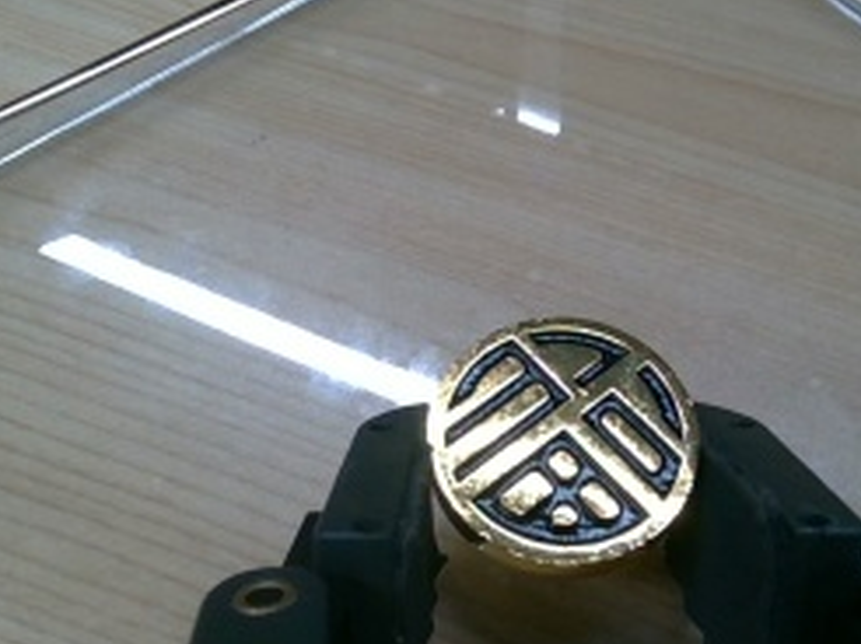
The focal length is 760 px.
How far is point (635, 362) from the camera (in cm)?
8.9
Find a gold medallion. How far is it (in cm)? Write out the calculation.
Location: (565, 435)
Edges: (437, 476), (691, 412)
Size in the image = √((691 - 437)² + (476 - 412)²) = 262 px
True size ≈ 3.0 cm
Depth = focal length × true size / size in the image = 760 × 3.0 / 262 = 8.7 cm
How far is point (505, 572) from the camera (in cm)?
11.5
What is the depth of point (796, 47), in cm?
16.1
